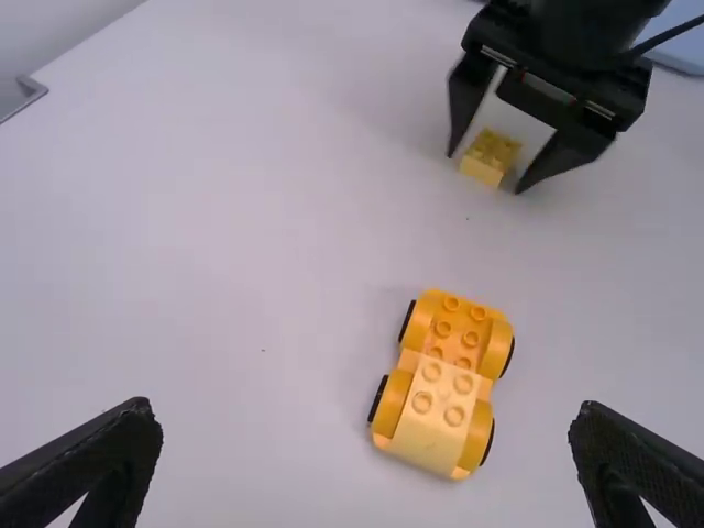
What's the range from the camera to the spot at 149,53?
About 15.1 inches.

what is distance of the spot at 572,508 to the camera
About 8.5 inches.

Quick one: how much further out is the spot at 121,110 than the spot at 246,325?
About 3.4 inches.

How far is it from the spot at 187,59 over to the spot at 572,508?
About 17.2 inches.

